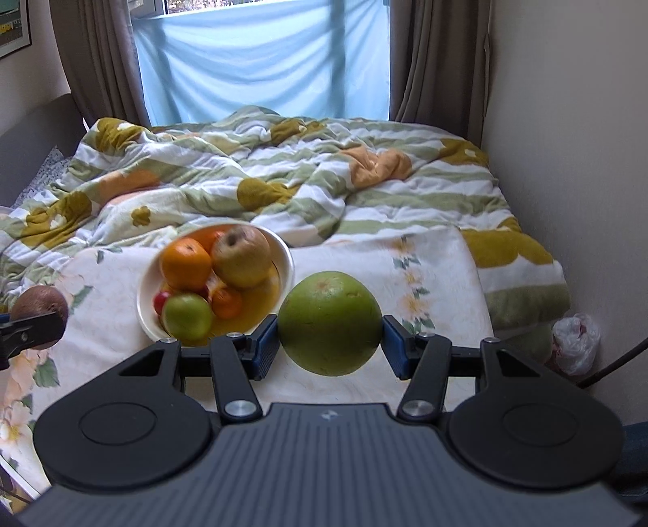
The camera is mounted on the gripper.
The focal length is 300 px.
I'm about to grab the brownish apple at (x=241, y=260). How wide is it?
Answer:
Edge to edge, the brownish apple at (x=241, y=260) spans 2.5 inches.
What is the distance between the brownish apple at (x=241, y=260) and the white plastic bag at (x=577, y=335), measured point to point?
Answer:
The brownish apple at (x=241, y=260) and the white plastic bag at (x=577, y=335) sit about 29.6 inches from each other.
